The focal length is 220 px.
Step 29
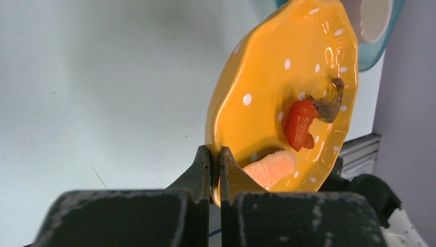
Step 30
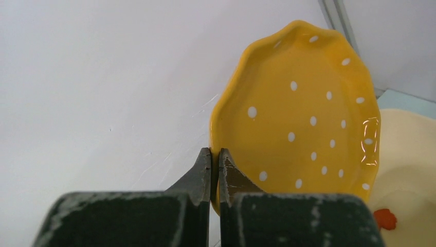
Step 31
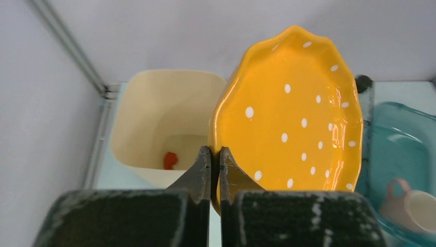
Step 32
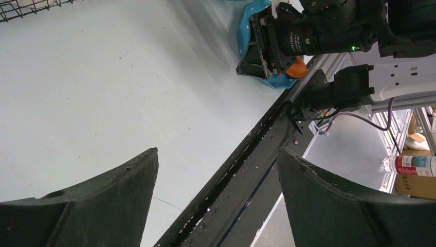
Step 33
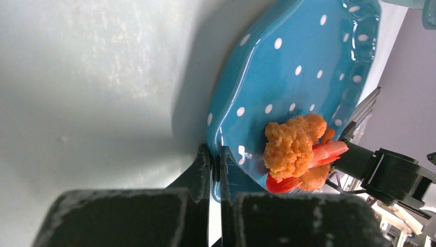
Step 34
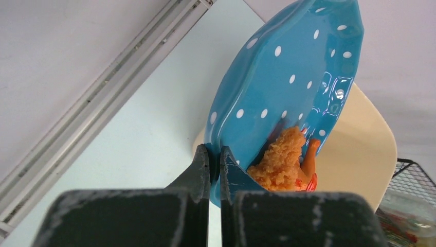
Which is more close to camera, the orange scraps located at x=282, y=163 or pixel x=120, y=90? orange scraps located at x=282, y=163
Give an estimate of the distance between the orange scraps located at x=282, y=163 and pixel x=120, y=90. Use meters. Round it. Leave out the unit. 0.38
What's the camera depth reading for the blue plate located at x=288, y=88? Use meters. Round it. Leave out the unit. 0.19
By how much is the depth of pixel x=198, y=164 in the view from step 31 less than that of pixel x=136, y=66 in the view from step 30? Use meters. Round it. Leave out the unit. 0.28
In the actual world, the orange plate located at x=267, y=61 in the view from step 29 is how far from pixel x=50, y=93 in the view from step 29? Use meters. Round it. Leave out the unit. 0.22
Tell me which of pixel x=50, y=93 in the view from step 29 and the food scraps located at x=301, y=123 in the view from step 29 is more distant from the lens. pixel x=50, y=93 in the view from step 29
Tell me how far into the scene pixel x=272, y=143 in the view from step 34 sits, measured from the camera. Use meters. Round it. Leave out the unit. 0.20
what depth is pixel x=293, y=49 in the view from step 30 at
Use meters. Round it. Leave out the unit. 0.18
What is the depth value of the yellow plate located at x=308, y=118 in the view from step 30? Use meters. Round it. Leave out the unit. 0.20
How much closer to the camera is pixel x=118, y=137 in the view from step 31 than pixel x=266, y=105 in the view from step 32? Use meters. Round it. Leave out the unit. 0.07
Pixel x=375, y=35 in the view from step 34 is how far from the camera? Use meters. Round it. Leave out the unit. 0.41
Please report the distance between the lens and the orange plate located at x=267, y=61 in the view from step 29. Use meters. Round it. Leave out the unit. 0.16
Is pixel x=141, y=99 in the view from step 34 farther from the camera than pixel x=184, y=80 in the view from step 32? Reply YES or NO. YES
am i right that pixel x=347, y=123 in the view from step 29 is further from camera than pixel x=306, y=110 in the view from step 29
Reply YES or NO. YES
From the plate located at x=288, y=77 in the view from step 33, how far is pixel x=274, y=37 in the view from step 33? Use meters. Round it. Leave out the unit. 0.04
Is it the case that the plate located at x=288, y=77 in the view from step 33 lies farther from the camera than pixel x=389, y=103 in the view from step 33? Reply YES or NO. NO
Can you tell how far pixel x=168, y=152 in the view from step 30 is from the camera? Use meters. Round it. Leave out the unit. 0.50
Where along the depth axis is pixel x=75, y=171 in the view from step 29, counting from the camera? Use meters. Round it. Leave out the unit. 0.25
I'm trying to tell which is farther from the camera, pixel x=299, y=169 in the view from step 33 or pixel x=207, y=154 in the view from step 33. pixel x=299, y=169 in the view from step 33
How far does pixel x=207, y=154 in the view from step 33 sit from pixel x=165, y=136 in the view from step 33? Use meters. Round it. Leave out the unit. 0.03
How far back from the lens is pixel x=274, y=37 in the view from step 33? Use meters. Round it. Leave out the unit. 0.14
